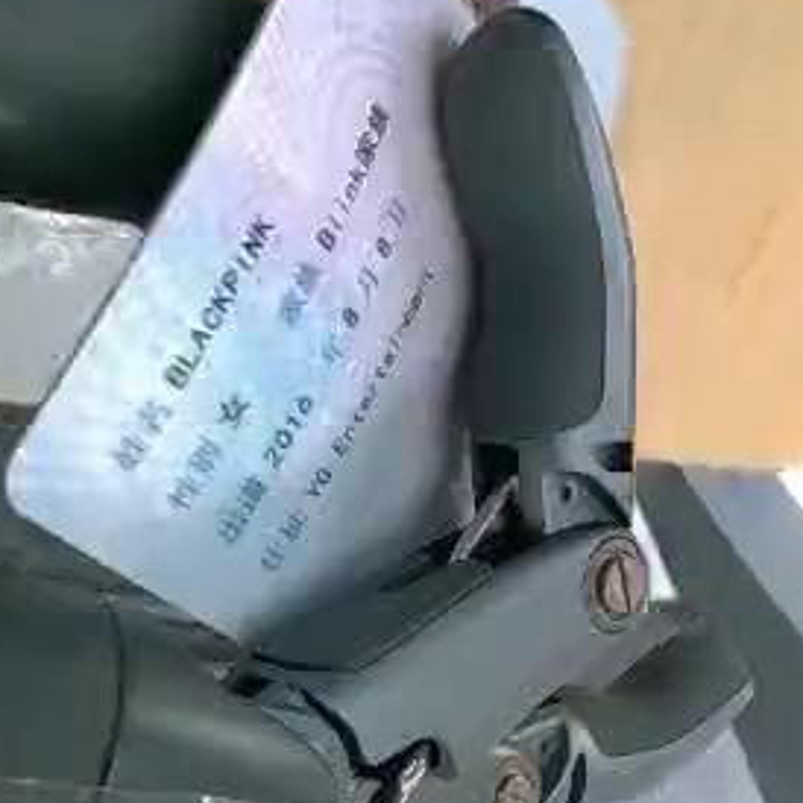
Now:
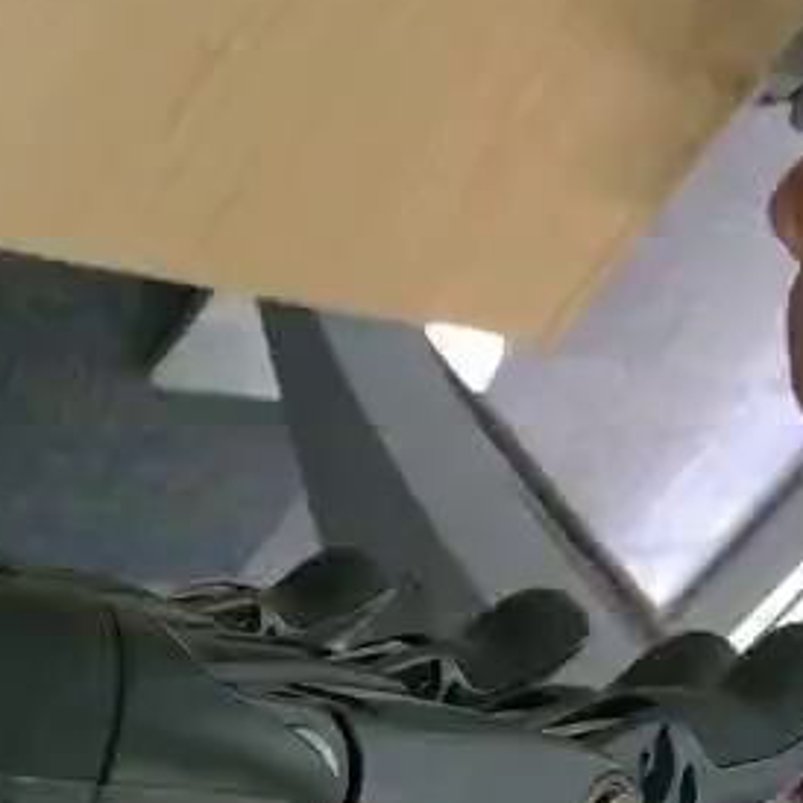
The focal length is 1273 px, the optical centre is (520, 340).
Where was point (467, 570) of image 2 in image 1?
out of view
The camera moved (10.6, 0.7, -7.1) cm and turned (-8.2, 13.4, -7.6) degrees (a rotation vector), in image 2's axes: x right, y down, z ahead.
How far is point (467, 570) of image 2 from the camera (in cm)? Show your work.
In image 1: out of view, so can't triangulate
Depth: about 136.5 cm
